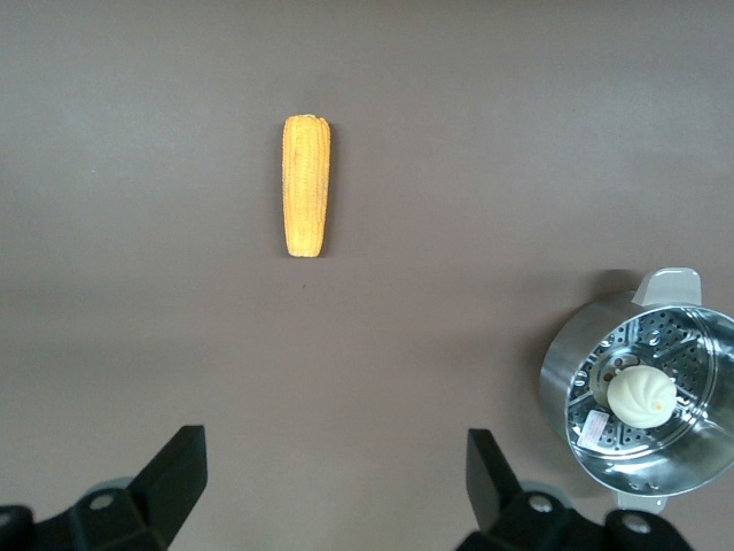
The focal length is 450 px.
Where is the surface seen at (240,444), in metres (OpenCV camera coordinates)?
(-0.172, 0.223, 0.587)

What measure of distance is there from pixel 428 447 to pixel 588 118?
0.460 meters

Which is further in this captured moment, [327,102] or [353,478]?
[353,478]

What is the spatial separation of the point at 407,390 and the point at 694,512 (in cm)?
46.3

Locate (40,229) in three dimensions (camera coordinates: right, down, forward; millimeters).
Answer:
(-390, -57, 520)

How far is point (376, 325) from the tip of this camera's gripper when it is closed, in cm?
39.7

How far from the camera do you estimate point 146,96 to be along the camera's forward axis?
495 millimetres

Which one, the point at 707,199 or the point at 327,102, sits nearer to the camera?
the point at 327,102

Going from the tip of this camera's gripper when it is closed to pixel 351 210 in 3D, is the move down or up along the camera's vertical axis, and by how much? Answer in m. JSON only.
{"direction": "up", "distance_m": 0.139}

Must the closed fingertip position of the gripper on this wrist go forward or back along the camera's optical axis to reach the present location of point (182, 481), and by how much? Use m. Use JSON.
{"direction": "back", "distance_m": 0.032}

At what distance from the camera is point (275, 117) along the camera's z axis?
0.506m

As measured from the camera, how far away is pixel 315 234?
0.498 meters

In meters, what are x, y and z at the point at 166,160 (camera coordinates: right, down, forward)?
(-0.235, -0.135, 0.510)

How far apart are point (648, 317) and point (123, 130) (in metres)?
0.679

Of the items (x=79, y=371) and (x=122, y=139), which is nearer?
(x=122, y=139)

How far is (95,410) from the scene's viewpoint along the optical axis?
569 mm

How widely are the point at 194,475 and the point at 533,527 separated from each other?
0.103 meters

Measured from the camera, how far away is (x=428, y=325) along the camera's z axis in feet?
1.847

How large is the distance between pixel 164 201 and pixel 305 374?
27.2cm

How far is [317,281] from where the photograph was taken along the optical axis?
1.792ft

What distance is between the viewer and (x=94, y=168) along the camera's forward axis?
0.508 meters

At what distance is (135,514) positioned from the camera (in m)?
0.105

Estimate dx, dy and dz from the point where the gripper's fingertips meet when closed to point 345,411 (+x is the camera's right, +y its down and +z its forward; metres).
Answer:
(-0.021, 0.116, 0.419)

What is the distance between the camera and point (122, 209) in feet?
1.703
